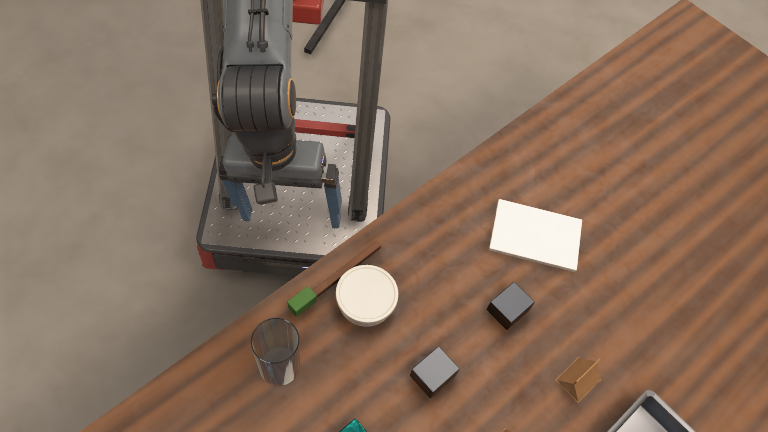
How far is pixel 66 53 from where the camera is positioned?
2.526 meters

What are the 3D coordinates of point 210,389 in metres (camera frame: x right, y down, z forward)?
(-0.271, 0.271, 1.065)

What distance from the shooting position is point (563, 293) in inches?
47.21

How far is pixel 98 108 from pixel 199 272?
2.505 feet

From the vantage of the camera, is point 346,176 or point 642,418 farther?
point 346,176

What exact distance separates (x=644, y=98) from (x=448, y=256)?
592mm

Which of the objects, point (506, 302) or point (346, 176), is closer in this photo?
point (506, 302)

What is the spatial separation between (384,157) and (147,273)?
32.27 inches

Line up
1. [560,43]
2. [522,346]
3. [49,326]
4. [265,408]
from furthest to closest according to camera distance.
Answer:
[560,43] → [49,326] → [522,346] → [265,408]

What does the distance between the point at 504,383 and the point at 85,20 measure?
2.265 m

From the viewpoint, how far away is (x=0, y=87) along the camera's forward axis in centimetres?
242.3

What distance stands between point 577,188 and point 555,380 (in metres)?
0.391

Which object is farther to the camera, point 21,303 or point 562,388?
point 21,303

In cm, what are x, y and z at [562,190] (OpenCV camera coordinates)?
(34.4, -4.9, 131.2)

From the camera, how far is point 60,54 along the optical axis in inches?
99.27

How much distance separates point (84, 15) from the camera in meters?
2.630

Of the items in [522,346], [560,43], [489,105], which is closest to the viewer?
[522,346]

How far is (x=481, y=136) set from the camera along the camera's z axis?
248.2 cm

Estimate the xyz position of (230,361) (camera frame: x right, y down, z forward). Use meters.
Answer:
(-0.246, 0.233, 1.090)

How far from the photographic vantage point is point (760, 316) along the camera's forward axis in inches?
47.52

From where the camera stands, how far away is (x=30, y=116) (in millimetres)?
2369

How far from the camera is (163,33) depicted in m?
2.615

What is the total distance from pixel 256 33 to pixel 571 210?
74.2 cm
